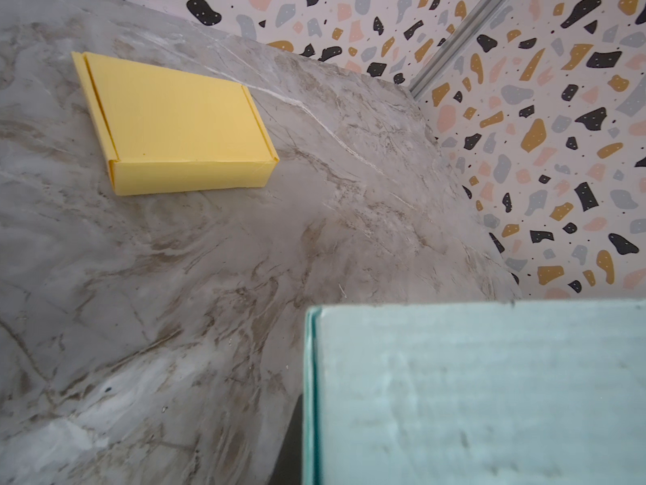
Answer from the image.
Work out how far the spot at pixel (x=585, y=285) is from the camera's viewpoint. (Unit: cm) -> 60.1 cm.
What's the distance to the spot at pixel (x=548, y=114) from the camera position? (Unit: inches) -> 23.8 in.
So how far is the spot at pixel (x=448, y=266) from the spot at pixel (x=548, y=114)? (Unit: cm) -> 41.1 cm.
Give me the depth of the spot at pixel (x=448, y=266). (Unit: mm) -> 489 mm.
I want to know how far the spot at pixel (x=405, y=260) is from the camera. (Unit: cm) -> 42.8 cm.
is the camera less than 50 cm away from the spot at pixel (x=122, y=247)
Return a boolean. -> True
